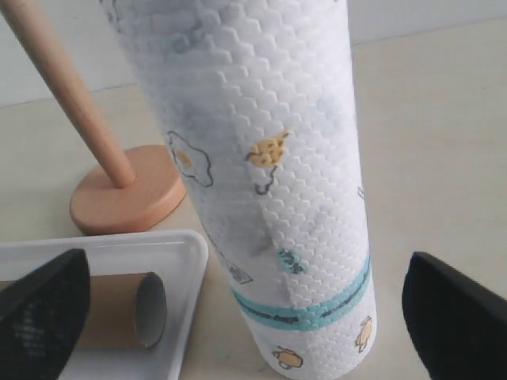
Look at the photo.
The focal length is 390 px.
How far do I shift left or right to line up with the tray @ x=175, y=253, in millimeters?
Left by 65 millimeters
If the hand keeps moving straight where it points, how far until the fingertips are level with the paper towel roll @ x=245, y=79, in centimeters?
1.7 centimeters
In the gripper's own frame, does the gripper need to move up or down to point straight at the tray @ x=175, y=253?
Down
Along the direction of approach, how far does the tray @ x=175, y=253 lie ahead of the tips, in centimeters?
19.6 centimeters
